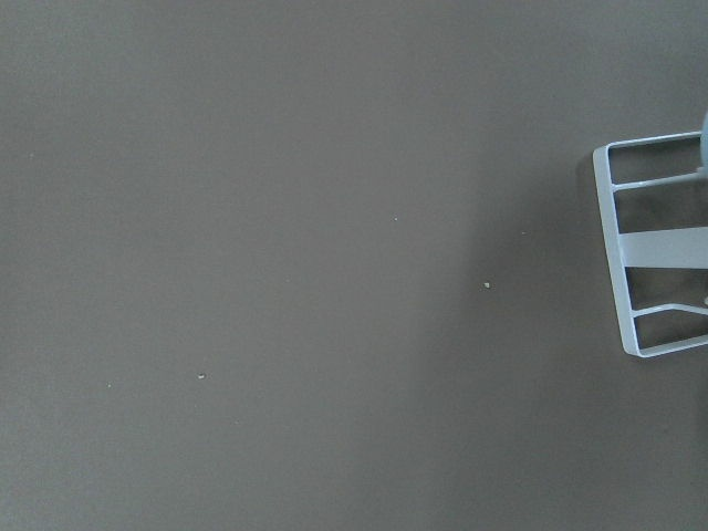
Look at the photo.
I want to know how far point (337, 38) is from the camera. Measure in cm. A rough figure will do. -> 29cm
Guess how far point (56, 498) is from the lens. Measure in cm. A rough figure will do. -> 28cm
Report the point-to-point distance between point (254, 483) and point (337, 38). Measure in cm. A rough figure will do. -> 26cm
